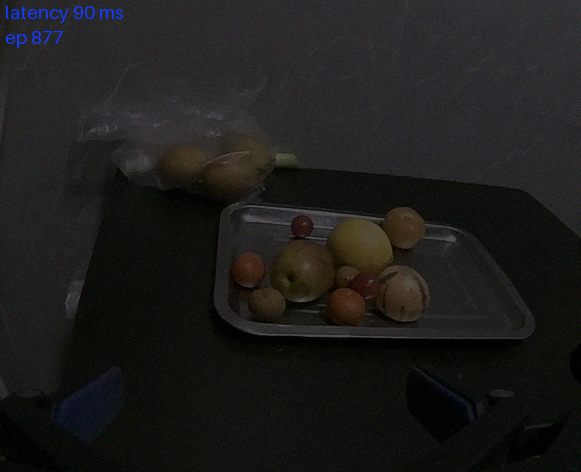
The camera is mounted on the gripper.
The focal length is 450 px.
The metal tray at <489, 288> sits 45cm from the camera.
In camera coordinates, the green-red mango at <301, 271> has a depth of 35cm.
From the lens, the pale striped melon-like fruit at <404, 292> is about 36cm away.
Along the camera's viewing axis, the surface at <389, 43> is 58cm out.
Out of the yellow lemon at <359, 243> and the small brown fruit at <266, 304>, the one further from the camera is the yellow lemon.
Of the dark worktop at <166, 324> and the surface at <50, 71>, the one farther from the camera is the surface at <50, 71>.
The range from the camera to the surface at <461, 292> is 44cm.
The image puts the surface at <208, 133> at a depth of 52cm.
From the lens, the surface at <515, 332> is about 37cm away.
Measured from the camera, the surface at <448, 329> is 36cm away.
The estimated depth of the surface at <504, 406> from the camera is 9cm.
